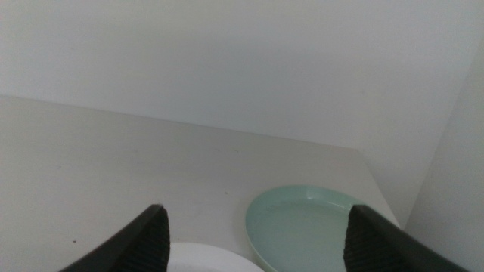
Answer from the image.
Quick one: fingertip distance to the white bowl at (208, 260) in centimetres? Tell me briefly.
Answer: Close to 22.7 cm.
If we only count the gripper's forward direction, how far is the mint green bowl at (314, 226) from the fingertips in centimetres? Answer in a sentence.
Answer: The mint green bowl at (314, 226) is 25.7 cm ahead.
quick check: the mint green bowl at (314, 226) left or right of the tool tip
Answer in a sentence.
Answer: That's right.
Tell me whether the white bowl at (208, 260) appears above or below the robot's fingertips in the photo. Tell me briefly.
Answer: The white bowl at (208, 260) appears below the robot's fingertips in the photo.
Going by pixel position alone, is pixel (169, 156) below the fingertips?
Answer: No.
